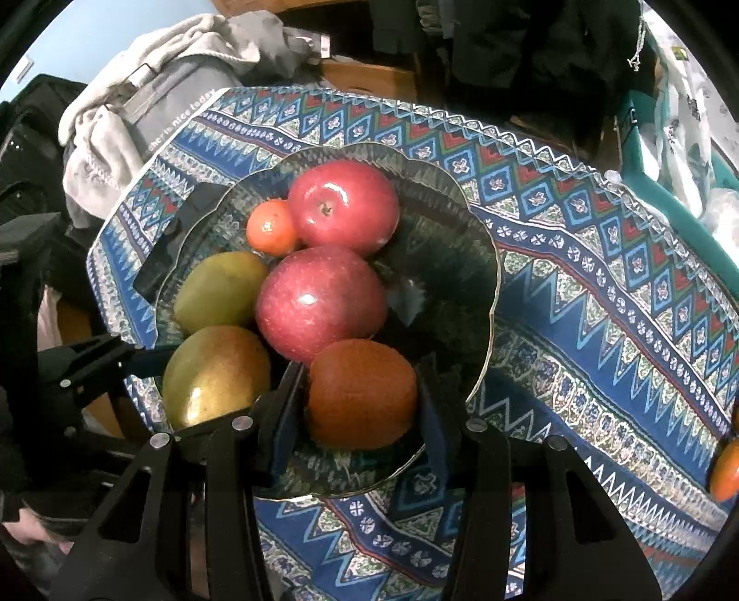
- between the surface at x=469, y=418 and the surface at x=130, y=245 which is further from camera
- The surface at x=130, y=245.
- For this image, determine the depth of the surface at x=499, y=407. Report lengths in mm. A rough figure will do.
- 131 millimeters.
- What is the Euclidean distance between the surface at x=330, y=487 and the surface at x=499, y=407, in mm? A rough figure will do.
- 96 millimeters.
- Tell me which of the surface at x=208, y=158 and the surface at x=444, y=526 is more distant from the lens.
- The surface at x=208, y=158.
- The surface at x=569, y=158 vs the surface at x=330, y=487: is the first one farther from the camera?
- Yes.
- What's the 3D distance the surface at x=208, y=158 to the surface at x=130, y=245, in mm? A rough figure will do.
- 168 millimeters.
